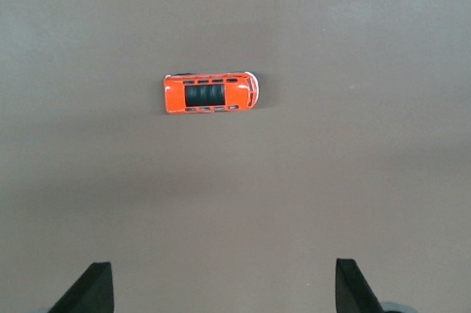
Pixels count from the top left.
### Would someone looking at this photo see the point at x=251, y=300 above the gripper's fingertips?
no

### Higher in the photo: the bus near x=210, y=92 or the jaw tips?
the bus near x=210, y=92

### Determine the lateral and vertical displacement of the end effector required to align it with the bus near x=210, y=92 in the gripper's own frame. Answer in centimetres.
left 4.0 centimetres, up 7.5 centimetres

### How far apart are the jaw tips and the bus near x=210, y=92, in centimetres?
roughly 33.3 centimetres

